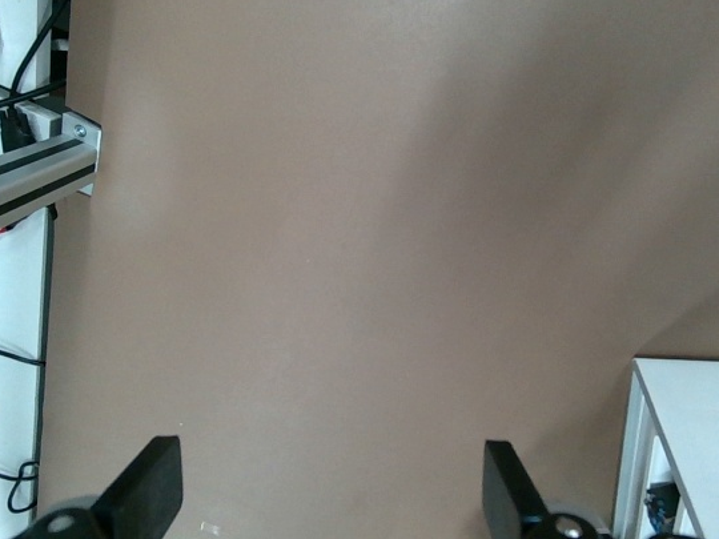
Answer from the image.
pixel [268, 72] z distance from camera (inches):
17.2
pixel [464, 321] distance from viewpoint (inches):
20.1
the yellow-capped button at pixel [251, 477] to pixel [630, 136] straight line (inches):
no yellow-capped button in view
